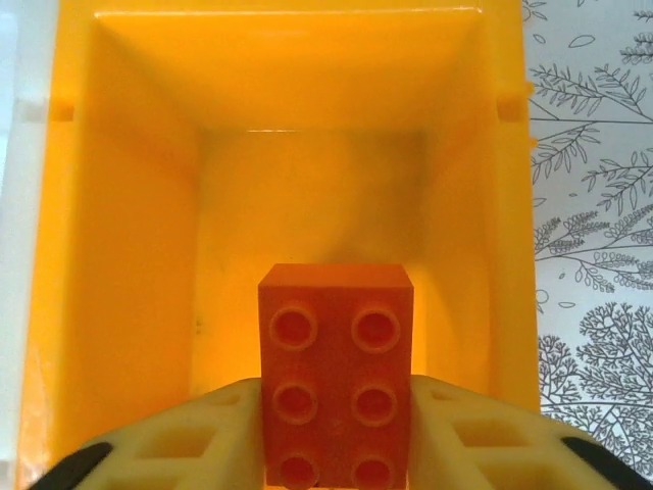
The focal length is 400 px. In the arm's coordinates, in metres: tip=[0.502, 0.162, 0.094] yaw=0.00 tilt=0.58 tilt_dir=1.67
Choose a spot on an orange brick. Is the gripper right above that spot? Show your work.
Orange brick: at (337, 306)
Spot straight below the gripper: (334, 396)
Offset right in the picture ~ 0.002 m
Offset up in the picture ~ 0.021 m
Picture right, in the arm's axes = (cos(yaw), sin(yaw)) = (cos(0.00), sin(0.00)) = (1.000, 0.000)
Picture up, in the arm's axes = (-sin(yaw), cos(yaw)) = (0.000, 1.000)
Move = offset right * picture right + offset up * picture up = 0.002 * (1.000, 0.000) + 0.021 * (0.000, 1.000) = (0.002, 0.021) m
New position = tip + move = (0.502, 0.162) + (0.002, 0.021) = (0.504, 0.183) m
Length of the move = sqrt(0.002**2 + 0.021**2) = 0.021 m
Lined up (within 0.02 m)? 0.021 >= 0.02, so no
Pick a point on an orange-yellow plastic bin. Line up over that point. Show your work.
Orange-yellow plastic bin: at (122, 204)
Spot straight below the gripper: (334, 396)
Offset right in the picture ~ -0.061 m
Offset up in the picture ~ 0.051 m
Picture right, in the arm's axes = (cos(yaw), sin(yaw)) = (cos(0.00), sin(0.00)) = (1.000, 0.000)
Picture up, in the arm's axes = (-sin(yaw), cos(yaw)) = (0.000, 1.000)
Move = offset right * picture right + offset up * picture up = -0.061 * (1.000, 0.000) + 0.051 * (0.000, 1.000) = (-0.061, 0.051) m
New position = tip + move = (0.502, 0.162) + (-0.061, 0.051) = (0.441, 0.213) m
Length of the move = sqrt((-0.061)**2 + 0.051**2) = 0.080 m
Already lined up (within 0.02 m)? 0.080 >= 0.02, so no
